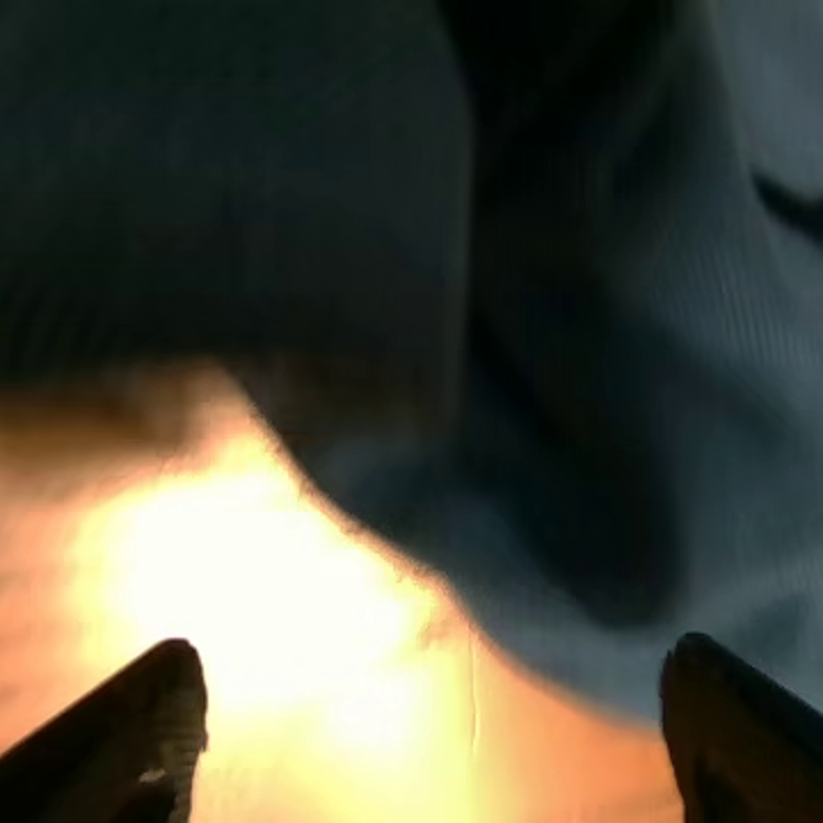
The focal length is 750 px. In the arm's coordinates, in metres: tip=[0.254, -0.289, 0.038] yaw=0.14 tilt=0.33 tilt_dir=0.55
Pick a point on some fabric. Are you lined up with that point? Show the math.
Fabric: pixel (728, 243)
Where the gripper would land: (358, 526)
Gap right in the image ≈ 0.066 m
Gap up in the image ≈ 0.049 m
Image right, in the arm's axes = (cos(yaw), sin(yaw)) = (cos(0.14), sin(0.14)) = (0.990, 0.140)
Image up, in the arm's axes = (-sin(yaw), cos(yaw)) = (-0.140, 0.990)
Move = gap right * image right + gap up * image up = 0.066 * (0.990, 0.140) + 0.049 * (-0.140, 0.990) = (0.058, 0.058) m
Goal = tip + move = (0.254, -0.289) + (0.058, 0.058) = (0.312, -0.231) m
Length of the move = sqrt(0.058^2 + 0.058^2) = 0.082 m
Lined up (within 0.02 m)? 0.082 >= 0.02, so no
